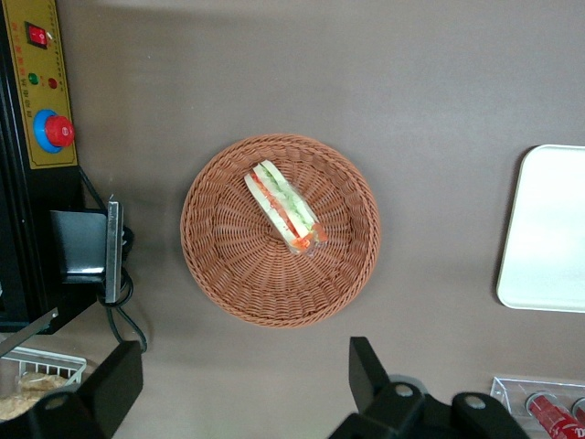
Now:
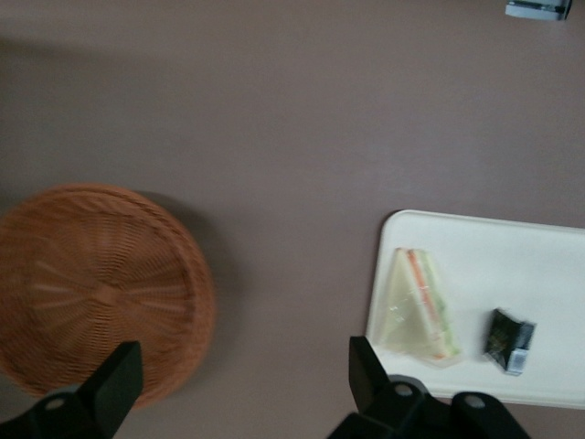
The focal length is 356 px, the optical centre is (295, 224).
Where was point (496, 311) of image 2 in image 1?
out of view
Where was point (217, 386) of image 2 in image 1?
[369, 306]
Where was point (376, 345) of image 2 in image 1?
[509, 268]
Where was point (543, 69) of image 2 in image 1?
out of view
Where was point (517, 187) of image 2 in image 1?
out of view
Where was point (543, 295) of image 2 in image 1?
out of view
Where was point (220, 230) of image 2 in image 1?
[374, 172]
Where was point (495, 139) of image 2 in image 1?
out of view
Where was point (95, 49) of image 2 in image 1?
[265, 14]
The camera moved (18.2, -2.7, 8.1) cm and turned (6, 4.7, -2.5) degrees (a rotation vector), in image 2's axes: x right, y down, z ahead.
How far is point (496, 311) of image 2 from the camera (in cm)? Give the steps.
In image 1: out of view, so can't triangulate
Depth by eye ≈ 50.9 cm
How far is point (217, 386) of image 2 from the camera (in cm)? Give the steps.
In image 1: (369, 306)
Lens distortion: small
With the camera's turn undone = (369, 306) rotated by (-6, -4.7, 2.5) degrees = (336, 348)
Disparity in x = 336 - 217 = 119 px
Pixels from centre = 336 - 295 = 41 px
Depth = (focal length × move right - pixels from centre × move ahead) / disparity = (356 × 18.2 - 41 × 8.1) / 119 = (6479.2 - 332.1) / 119 = 6147.1 / 119 = 51.7 cm
